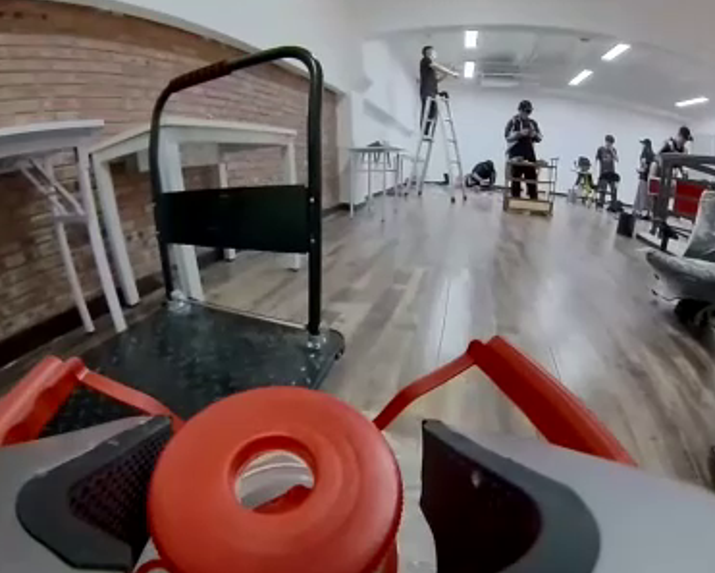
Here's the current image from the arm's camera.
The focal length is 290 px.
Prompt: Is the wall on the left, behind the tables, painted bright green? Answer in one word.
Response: No

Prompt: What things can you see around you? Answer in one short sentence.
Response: I can see a black platform cart, white tables, a ladder, several people, a brick wall, a wooden floor and ceiling lights.

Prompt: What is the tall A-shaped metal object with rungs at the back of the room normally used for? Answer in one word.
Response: Climbing

Prompt: How far back from the lens is the cart deck at x=203, y=354? (Unit: m) Digits only.
Response: 0.60

